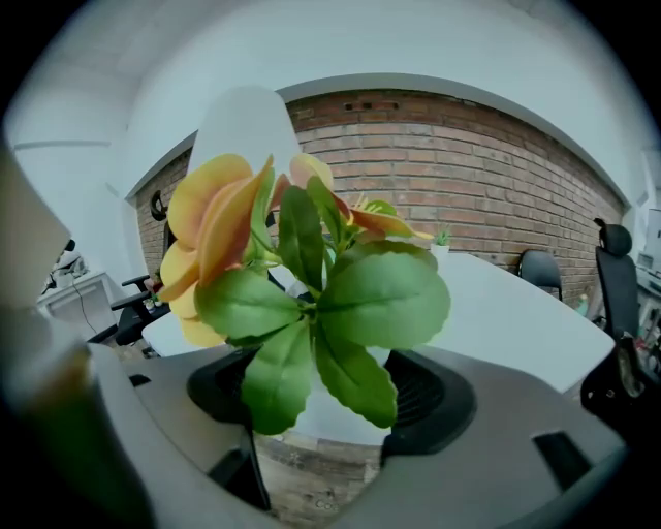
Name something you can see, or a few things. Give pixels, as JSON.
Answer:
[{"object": "flowers", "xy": [311, 280]}]

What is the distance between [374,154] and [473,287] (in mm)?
581

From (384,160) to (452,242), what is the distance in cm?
44.6

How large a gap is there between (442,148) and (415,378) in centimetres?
79.4

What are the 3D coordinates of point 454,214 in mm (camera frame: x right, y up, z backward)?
(528, 206, -536)

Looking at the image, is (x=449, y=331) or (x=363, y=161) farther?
(x=363, y=161)

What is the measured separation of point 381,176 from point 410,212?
18.7 cm

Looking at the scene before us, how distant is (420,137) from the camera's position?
48.2 cm

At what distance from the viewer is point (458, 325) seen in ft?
0.58

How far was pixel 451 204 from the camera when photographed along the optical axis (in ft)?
1.74

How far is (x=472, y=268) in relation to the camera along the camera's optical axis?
0.38 m

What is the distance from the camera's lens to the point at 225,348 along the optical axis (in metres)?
0.07

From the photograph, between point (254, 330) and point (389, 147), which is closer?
point (254, 330)

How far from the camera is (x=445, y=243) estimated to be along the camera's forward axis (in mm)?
483

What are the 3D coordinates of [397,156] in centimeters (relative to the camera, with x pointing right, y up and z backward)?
(27.5, 43.0, -52.9)

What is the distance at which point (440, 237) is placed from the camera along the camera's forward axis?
1.590ft

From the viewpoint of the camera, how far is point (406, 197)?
568 millimetres

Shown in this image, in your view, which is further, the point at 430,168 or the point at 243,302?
the point at 430,168
